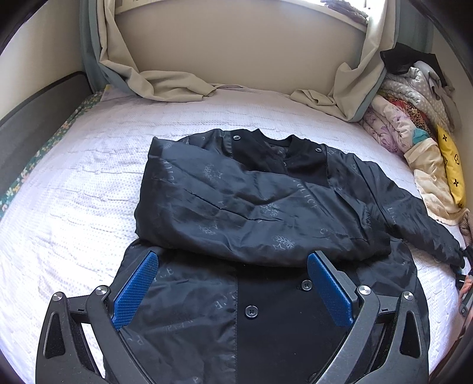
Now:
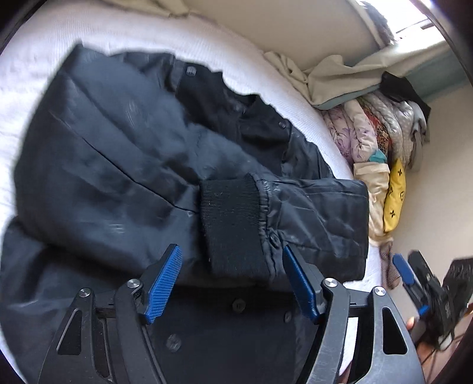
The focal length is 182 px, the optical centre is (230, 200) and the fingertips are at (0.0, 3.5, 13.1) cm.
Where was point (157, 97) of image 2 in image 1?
[220, 160]
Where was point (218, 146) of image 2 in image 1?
[270, 179]
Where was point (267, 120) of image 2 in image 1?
[305, 151]
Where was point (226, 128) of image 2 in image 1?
[274, 167]
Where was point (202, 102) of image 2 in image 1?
[251, 155]
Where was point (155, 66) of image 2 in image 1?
[211, 141]
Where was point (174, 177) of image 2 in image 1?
[244, 202]
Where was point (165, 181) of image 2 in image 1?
[238, 205]
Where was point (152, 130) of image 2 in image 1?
[223, 179]
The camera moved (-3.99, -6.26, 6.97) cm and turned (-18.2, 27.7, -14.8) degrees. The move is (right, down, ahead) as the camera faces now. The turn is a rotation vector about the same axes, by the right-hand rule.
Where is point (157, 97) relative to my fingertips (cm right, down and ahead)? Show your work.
In image 1: (220, 160)
Lens distortion: too large to triangulate
Depth by eye ≈ 14.5 cm
Right of the camera ≈ -7.1 cm
Down from the camera ≈ -10.0 cm
From the fingertips = (right, down, depth) - fingertips = (-7.1, -10.0, 14.5) - (0.0, 3.5, 13.1) = (-7.1, -13.5, 1.4) cm
Is that point where the fingertips would close? no
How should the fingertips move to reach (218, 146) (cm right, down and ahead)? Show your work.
In image 1: (270, 179)
Lens distortion: small
Without the rotation = (270, 179) rotated by (18.2, -27.7, 14.8) degrees = (193, 116)
Shift in y = 116 - 146 = -30 px
Pixels from centre = 116 - 200 = -84 px
Depth = (focal length × move down - pixels from centre × move ahead) / shift = (182 × (-6.26) - (-84) × 6.97) / (-30) = (-1139.32 - (-585.48)) / (-30) = -553.84 / (-30) = 18.5 cm
Right of the camera ≈ -1.3 cm
Down from the camera ≈ -5.7 cm
From the fingertips = (right, down, depth) - fingertips = (-1.3, -5.7, 18.5) - (0.0, 3.5, 13.1) = (-1.3, -9.2, 5.4) cm
Is that point where the fingertips would close? no
